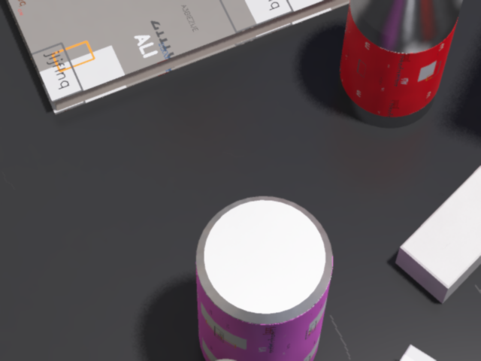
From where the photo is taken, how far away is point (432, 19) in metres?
0.79

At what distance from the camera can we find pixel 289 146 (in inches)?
34.93

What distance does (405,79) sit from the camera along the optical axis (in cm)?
83.7

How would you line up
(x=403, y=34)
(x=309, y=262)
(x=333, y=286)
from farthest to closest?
1. (x=333, y=286)
2. (x=403, y=34)
3. (x=309, y=262)

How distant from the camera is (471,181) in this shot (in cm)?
85.1

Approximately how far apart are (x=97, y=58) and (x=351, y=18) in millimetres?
160

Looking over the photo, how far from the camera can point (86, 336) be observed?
83.8 cm

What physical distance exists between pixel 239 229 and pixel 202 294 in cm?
3.6

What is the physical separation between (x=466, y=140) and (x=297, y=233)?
19.5 centimetres

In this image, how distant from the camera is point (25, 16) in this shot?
35.50 inches

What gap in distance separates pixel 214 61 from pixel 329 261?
219mm

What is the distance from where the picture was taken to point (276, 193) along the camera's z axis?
875 mm

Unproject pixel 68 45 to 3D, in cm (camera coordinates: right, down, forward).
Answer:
(-10.1, -7.9, 89.4)

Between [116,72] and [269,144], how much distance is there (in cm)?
9.9

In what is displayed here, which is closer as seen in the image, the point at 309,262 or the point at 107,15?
the point at 309,262

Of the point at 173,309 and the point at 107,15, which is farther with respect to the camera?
the point at 107,15

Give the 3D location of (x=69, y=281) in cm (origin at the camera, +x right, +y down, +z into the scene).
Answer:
(-9.6, 5.7, 85.1)

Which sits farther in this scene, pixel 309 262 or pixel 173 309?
pixel 173 309

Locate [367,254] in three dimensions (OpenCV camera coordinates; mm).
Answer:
(72, 42, 860)

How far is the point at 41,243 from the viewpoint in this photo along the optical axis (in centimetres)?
86.1

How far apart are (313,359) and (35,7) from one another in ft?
0.88

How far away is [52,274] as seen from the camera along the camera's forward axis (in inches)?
33.58

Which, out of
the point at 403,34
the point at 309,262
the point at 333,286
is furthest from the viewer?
the point at 333,286
